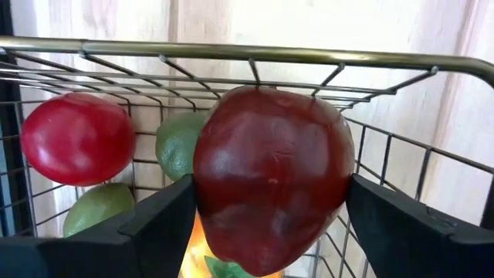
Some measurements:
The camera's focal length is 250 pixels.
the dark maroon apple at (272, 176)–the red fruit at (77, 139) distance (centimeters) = 14
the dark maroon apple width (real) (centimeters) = 6
